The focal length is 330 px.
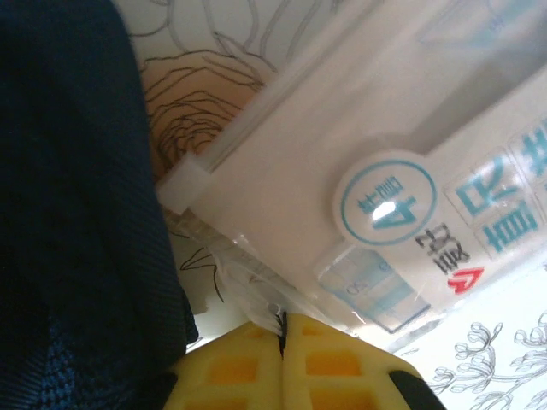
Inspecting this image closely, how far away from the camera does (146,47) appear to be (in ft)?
0.196

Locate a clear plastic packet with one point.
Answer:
(343, 213)

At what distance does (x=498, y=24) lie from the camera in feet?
0.211

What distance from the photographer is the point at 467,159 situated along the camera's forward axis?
75 mm

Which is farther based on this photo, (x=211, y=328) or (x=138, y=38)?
(x=211, y=328)

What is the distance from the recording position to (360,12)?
0.061 m

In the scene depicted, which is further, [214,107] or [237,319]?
[237,319]

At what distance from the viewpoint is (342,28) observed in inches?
2.44

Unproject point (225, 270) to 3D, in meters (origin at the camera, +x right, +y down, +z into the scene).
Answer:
(-0.012, 0.016, 0.082)

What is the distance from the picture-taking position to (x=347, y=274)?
0.085 meters

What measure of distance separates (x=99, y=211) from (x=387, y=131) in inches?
2.30

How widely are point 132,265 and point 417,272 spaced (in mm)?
69

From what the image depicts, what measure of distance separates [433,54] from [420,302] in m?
0.065

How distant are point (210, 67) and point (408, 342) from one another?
95 mm

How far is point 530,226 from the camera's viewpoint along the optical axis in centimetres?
8.5

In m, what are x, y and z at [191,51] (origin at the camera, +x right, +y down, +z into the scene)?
(-0.015, -0.028, 0.061)

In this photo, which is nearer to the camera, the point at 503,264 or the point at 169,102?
the point at 169,102

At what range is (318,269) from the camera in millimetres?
84
